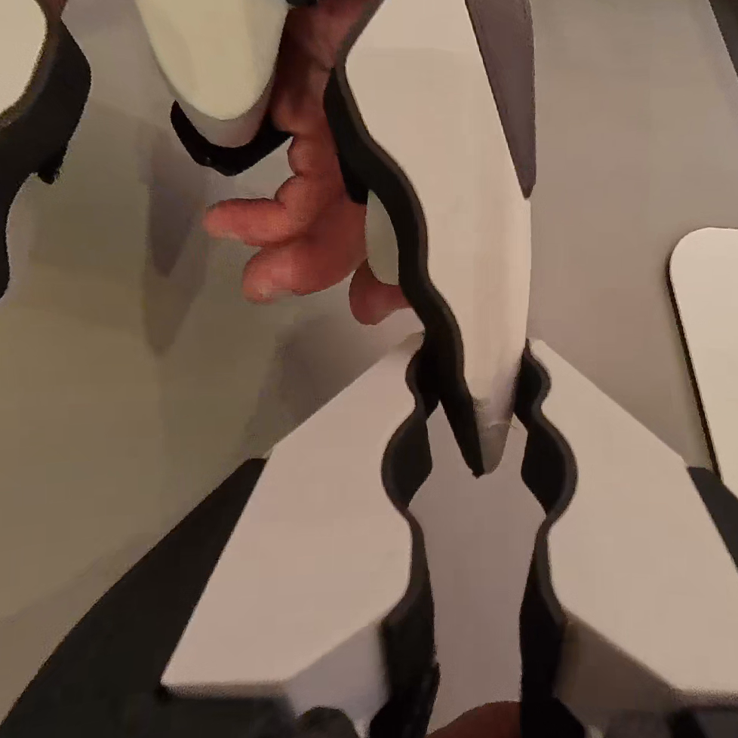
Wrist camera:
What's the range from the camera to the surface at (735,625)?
~6.2 cm
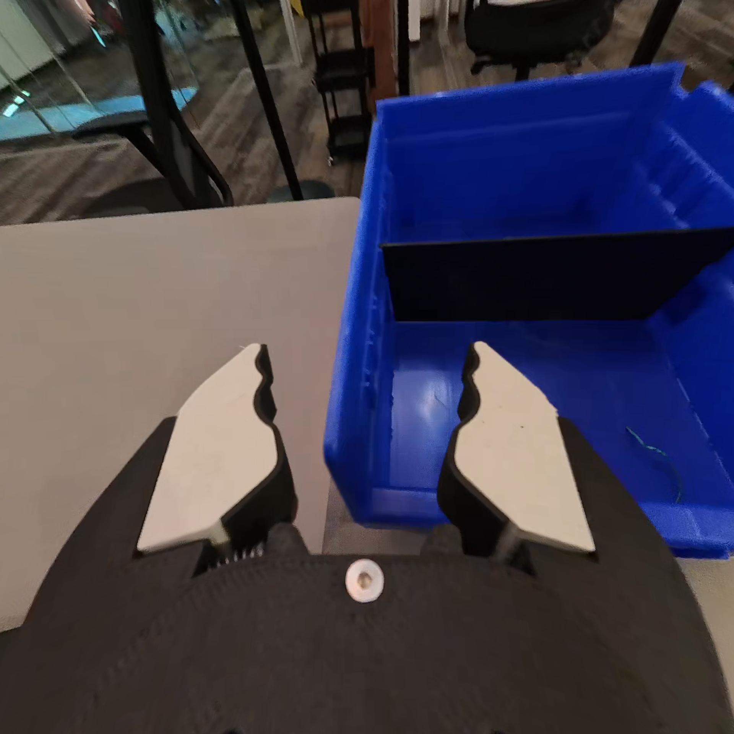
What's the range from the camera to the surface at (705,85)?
~19.2 cm
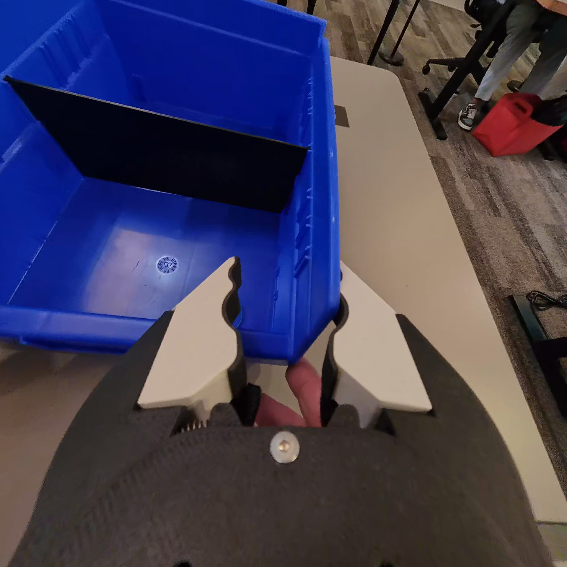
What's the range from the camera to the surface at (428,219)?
~28.3 cm
